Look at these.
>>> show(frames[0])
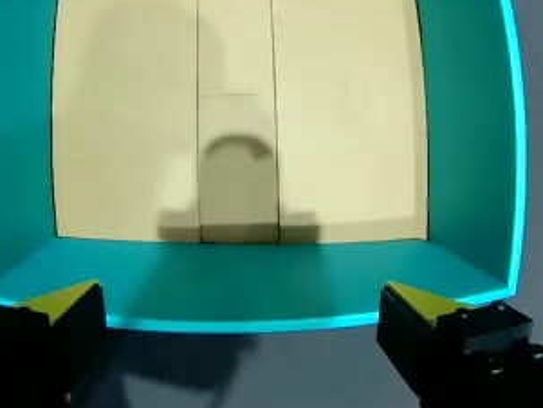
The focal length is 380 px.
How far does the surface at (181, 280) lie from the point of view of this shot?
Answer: 25.5 cm.
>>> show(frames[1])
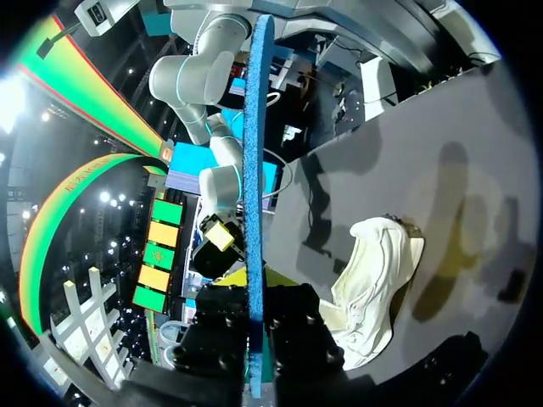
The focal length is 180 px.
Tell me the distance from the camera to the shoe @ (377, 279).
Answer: Its depth is about 18.1 cm.
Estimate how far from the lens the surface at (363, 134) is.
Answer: It's roughly 39.6 cm from the lens.
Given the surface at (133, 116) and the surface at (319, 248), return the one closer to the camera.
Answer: I'd say the surface at (319, 248).
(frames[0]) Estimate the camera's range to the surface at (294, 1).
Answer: The depth is 30.6 cm.
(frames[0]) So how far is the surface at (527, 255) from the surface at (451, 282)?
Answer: Around 21.5 cm, point to point.
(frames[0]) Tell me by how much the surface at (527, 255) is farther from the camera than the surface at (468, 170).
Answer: It's 10.0 cm deeper.
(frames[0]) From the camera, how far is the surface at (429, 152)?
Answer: Roughly 33.3 cm.
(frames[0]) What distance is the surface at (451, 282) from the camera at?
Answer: Roughly 24.2 cm.
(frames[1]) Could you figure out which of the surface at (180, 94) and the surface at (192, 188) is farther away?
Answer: The surface at (192, 188) is deeper.
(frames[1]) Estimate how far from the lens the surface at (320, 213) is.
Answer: The depth is 55.0 cm.
